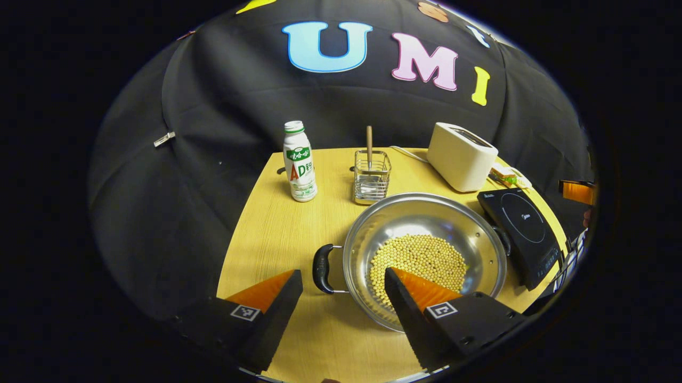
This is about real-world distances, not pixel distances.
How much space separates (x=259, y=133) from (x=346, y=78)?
1.347 ft

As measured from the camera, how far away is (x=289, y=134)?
0.292m

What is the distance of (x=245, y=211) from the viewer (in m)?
0.365

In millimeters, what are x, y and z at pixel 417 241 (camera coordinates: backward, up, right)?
(-276, -98, 143)

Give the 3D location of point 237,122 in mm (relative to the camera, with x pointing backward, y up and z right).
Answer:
(-523, 319, -398)

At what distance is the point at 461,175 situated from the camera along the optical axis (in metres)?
0.391

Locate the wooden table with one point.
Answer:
(277, 234)

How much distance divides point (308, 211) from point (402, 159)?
40.4 cm

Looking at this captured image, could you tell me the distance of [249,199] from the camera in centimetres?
40.2

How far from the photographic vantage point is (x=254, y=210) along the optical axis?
14.57 inches

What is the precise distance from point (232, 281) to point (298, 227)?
18.3cm

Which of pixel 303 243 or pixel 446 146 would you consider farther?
pixel 446 146

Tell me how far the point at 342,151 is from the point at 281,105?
0.313m

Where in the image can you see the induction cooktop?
(519, 229)

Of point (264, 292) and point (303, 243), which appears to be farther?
point (303, 243)

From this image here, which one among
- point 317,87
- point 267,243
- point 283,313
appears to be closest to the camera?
point 283,313

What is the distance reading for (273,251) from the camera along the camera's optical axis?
0.283 m

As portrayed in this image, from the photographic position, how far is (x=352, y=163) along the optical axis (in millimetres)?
554

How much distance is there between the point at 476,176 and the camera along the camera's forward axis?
36.1cm
